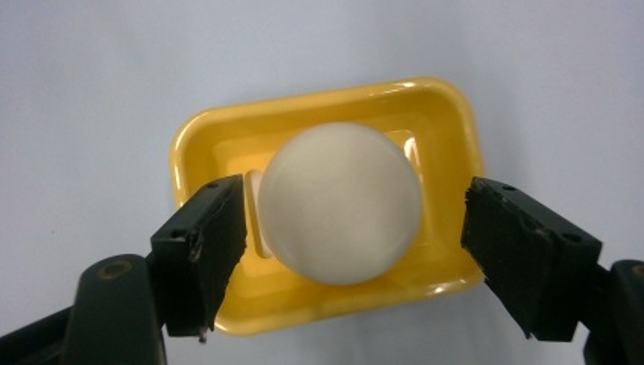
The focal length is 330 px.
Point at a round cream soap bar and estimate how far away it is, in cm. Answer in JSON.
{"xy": [339, 201], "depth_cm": 12.4}
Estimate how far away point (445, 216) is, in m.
0.160
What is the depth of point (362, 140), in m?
0.127
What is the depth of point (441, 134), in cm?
15.4
